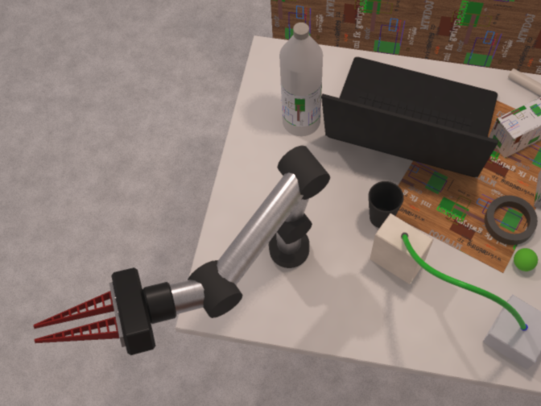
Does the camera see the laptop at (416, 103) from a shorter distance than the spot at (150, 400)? Yes.
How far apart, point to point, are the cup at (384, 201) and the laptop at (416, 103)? About 0.28 m.
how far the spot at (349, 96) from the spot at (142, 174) About 1.09 m.
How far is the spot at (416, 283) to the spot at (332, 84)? About 0.53 m.
